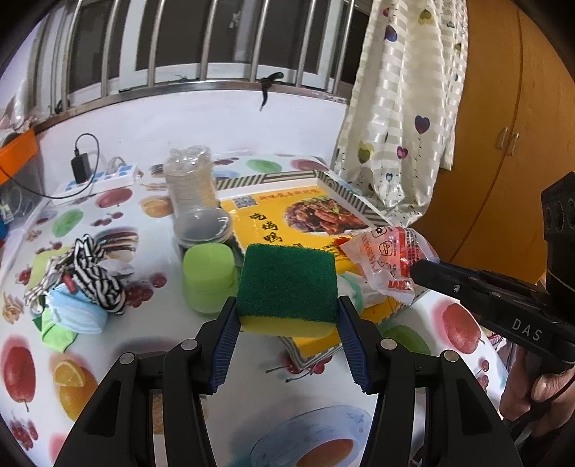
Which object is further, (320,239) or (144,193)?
(144,193)

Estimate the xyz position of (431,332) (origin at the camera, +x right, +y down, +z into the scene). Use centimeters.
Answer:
(18.3, 11.1, 22.1)

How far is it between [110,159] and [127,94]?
0.597ft

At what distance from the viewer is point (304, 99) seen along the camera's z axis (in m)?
0.567

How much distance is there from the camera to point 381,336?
0.262 feet

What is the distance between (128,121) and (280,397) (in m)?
0.651

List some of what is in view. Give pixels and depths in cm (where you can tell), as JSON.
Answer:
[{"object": "power strip", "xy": [97, 183]}, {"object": "lime-green cup", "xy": [208, 277], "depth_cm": 17.9}, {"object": "curtain", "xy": [406, 108], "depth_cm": 57.8}, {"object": "green cloth", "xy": [54, 331]}, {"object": "lidded dark container", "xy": [203, 230], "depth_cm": 22.6}, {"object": "yellow tray", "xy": [352, 194]}]

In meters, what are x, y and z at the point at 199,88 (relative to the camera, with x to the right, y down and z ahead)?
(-0.225, -0.403, 0.438)

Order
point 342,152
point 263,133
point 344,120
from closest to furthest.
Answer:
point 263,133, point 344,120, point 342,152

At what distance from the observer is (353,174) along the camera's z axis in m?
0.737

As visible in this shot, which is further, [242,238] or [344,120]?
[344,120]

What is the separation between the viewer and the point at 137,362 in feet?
0.199

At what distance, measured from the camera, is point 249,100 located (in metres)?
0.511

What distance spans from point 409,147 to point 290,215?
0.597 m

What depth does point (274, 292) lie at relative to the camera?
111mm

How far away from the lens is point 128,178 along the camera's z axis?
0.390m

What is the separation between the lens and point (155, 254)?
0.859 feet

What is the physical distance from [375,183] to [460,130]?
1.669 feet
